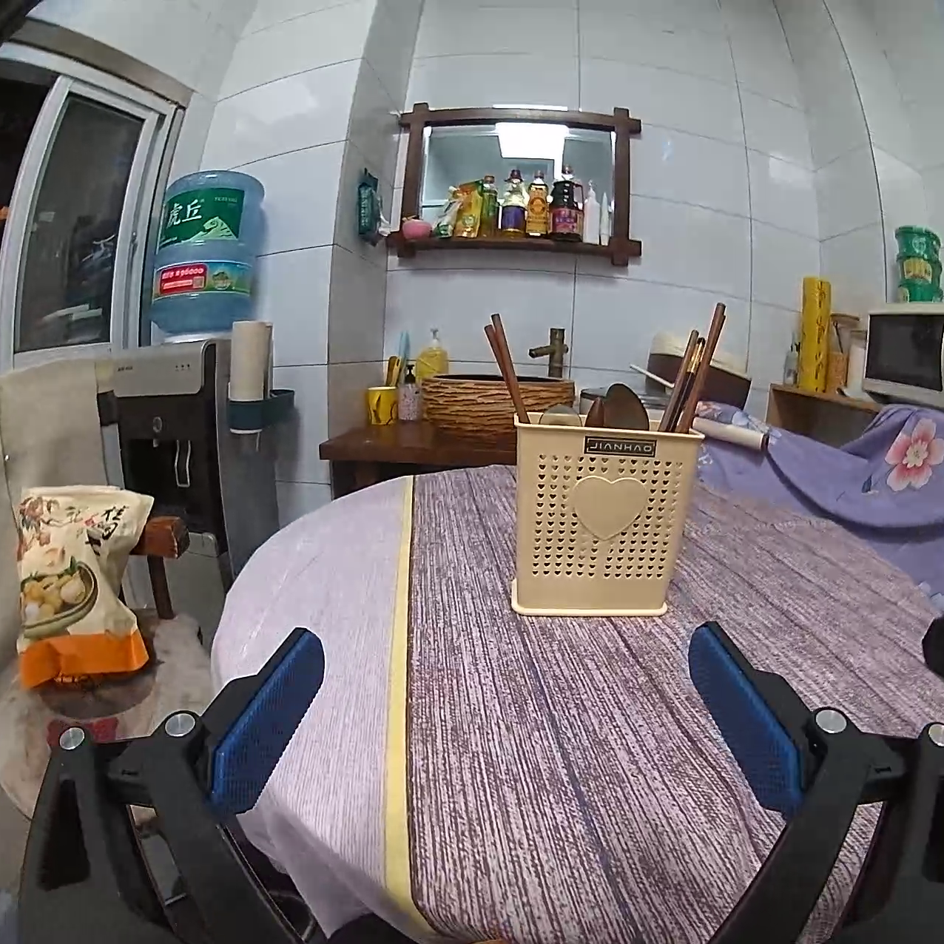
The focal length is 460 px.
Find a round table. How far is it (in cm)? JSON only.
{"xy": [583, 740], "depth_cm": 23.1}
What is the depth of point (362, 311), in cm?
116.3
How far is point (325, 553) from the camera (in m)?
0.447
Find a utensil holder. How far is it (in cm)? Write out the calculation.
Position in the image: (607, 518)
Edge pixels: (517, 512), (684, 523)
Size in pixels = sqrt((684 - 517)^2 + (523 - 512)^2) = 167 px
Actual size: about 13.1 cm
Distance = focal length * actual size / size in pixels = 460 * 13.1 / 167 = 36.1 cm
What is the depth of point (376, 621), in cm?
33.9
